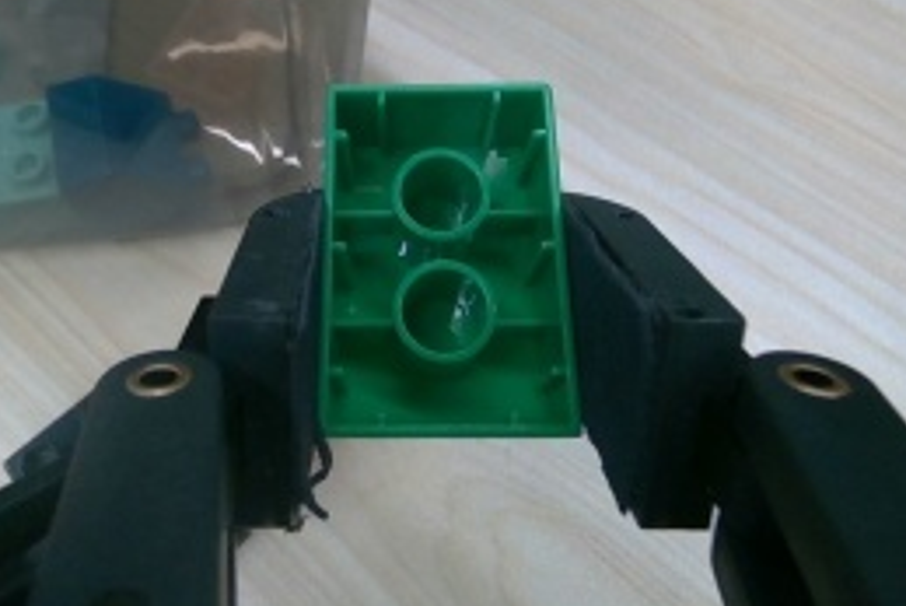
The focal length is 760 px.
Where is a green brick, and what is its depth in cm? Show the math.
Position in the image: (446, 334)
Edge pixels: (449, 89), (449, 436)
Span in the image = 436 − 89 = 347 px
Physical span ≈ 4.3 cm
Distance = focal length × physical span / span in the image = 760 × 4.3 / 347 = 9.4 cm
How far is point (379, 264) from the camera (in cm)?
9.7
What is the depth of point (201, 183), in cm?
20.1
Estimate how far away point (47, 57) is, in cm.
13.8
